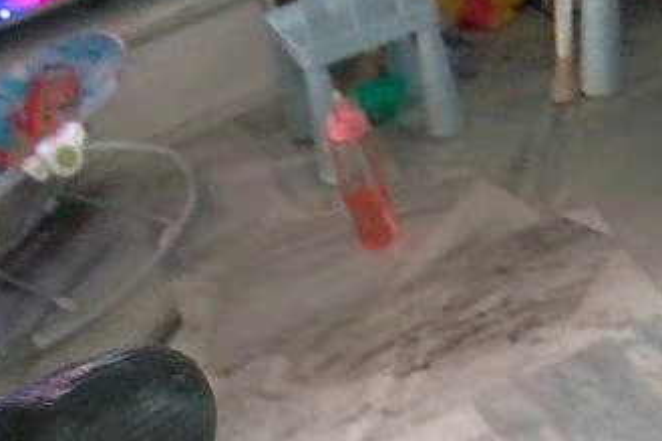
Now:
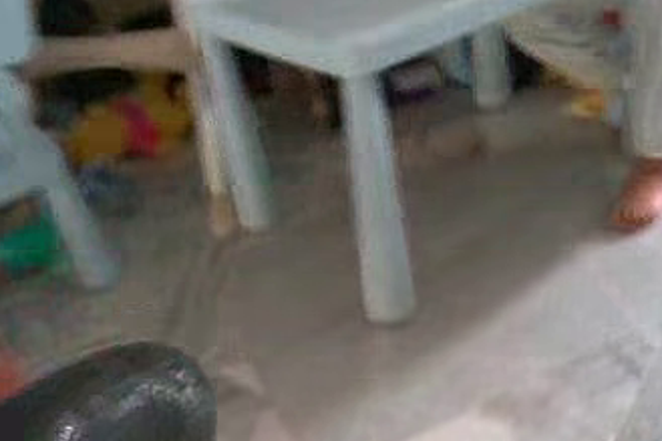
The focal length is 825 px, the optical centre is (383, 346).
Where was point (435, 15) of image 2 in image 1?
out of view
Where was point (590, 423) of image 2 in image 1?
out of view
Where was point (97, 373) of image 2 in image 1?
on the gripper
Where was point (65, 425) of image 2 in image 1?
on the gripper
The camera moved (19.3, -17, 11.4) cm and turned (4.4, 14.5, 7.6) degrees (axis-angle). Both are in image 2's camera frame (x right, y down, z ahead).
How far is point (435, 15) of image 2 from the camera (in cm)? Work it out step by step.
In image 1: out of view, so can't triangulate
Depth by eye ~ 113.5 cm
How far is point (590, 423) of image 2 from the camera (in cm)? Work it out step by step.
In image 1: out of view, so can't triangulate
Depth by eye ~ 111.8 cm
